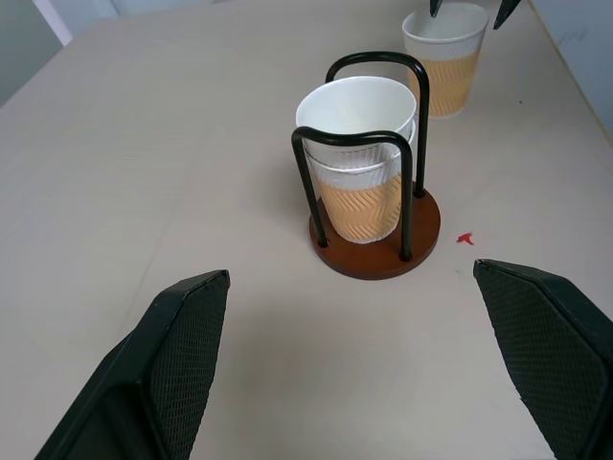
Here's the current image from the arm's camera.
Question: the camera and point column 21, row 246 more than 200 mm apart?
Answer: Yes

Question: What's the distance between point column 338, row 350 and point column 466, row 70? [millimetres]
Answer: Approx. 263 mm

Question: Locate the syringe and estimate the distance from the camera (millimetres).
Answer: I'd need a view that shows the syringe, and this one doesn't.

